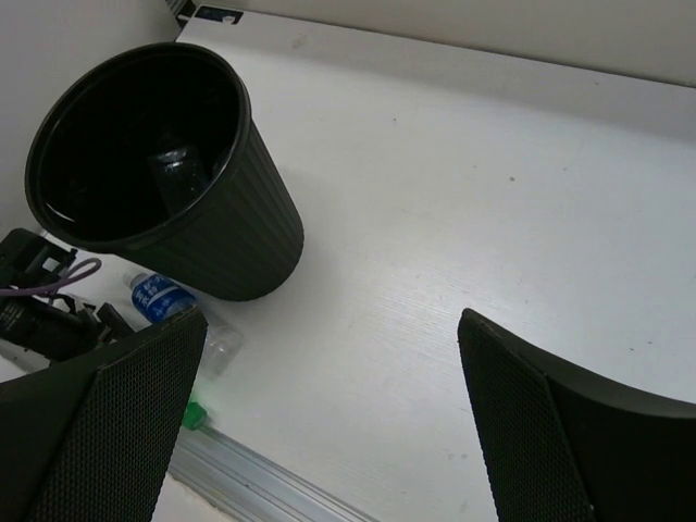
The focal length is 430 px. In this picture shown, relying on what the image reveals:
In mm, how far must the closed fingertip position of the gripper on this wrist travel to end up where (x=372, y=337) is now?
426

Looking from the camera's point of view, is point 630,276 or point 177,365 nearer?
point 177,365

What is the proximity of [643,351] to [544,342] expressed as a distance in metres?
0.109

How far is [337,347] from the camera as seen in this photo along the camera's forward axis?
572mm

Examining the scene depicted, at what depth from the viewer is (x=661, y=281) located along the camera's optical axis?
51.8cm

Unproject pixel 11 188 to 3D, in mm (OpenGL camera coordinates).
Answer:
(-587, 138, -733)

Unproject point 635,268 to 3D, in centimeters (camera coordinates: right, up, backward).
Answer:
(36.1, -0.1, -53.0)

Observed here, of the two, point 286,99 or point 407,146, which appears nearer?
point 407,146

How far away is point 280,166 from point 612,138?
0.495 metres

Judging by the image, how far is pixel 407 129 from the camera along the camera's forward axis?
669 mm

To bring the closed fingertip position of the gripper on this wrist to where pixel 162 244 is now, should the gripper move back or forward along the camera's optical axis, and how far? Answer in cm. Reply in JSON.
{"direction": "forward", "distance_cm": 23.6}

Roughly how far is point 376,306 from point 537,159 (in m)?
0.313

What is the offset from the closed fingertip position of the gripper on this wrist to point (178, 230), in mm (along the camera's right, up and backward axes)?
(-144, 50, -228)

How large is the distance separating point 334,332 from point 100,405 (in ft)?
1.627

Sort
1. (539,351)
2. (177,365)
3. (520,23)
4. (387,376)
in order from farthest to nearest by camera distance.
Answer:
(520,23) → (387,376) → (177,365) → (539,351)

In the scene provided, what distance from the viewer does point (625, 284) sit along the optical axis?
1.724 feet

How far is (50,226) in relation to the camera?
39.7 cm

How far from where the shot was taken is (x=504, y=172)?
61.1cm

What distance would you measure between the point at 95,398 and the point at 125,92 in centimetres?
49.3

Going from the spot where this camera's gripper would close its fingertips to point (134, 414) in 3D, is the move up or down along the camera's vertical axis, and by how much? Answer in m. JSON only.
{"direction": "down", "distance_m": 0.019}

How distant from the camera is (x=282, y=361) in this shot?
22.88 inches

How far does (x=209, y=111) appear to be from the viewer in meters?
0.513

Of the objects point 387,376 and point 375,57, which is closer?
point 387,376

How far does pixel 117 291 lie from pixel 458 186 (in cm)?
55.3

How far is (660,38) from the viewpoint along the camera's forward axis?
54.9cm

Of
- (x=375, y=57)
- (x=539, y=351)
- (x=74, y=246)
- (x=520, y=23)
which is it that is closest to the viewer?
(x=539, y=351)

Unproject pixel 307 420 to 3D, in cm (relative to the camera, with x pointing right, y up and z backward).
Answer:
(-5.3, -19.7, -54.8)
